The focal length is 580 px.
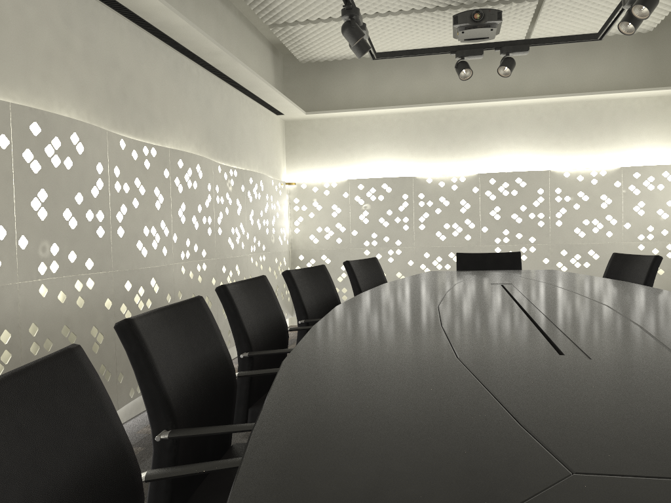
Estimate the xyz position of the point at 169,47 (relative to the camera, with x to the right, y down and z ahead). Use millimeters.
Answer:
(-973, -1196, 3405)

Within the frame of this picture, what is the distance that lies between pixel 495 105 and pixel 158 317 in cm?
460

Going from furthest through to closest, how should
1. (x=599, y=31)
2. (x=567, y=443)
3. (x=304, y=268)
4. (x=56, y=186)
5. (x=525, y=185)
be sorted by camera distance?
1. (x=525, y=185)
2. (x=599, y=31)
3. (x=304, y=268)
4. (x=56, y=186)
5. (x=567, y=443)

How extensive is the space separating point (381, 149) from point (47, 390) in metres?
5.00

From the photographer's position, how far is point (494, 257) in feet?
12.5

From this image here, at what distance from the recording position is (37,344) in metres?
2.28

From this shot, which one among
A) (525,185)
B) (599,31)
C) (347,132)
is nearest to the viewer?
(599,31)

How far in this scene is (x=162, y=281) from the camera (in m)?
3.13

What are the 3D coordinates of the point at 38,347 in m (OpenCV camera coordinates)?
(-1.13, 0.37, 2.22)

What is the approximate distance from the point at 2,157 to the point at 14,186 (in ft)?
0.37

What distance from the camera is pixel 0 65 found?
2.13 metres

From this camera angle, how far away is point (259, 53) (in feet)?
16.5

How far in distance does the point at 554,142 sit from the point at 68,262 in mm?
4292

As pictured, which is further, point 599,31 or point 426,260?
point 426,260

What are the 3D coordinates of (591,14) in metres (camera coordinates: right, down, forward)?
(1.92, -1.78, 4.36)

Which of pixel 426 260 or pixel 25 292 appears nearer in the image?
pixel 25 292

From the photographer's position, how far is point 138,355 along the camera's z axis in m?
1.10

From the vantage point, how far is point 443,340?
1.32 meters

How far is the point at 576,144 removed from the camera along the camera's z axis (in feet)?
17.0

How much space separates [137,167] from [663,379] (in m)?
2.60

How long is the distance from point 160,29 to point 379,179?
2.70 m

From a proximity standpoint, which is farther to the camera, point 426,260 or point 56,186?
point 426,260

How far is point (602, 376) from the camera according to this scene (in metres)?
0.97
